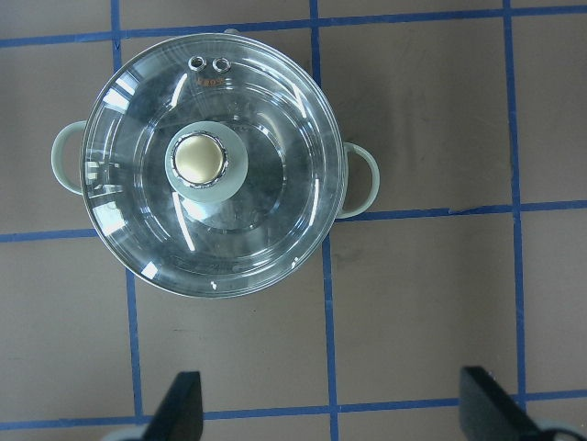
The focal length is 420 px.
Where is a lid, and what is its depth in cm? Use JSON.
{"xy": [215, 161], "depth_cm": 32.5}
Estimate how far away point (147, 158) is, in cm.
43.8
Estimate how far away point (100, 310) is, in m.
0.525
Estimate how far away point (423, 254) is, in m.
0.523
